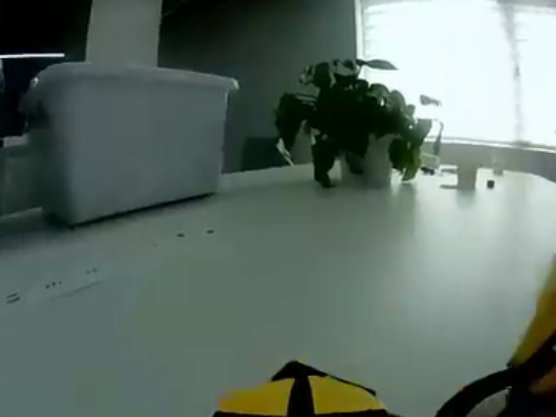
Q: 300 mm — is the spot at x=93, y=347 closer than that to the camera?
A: yes
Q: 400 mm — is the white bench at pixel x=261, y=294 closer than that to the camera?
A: yes
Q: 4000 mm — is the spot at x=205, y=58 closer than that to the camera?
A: yes
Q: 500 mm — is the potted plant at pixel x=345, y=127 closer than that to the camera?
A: no
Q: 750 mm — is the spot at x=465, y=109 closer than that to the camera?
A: no
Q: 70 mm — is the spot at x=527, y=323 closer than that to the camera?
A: no
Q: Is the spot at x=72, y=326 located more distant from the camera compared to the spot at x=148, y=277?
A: no
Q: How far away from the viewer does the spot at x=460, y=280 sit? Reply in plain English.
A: 206 mm or so.
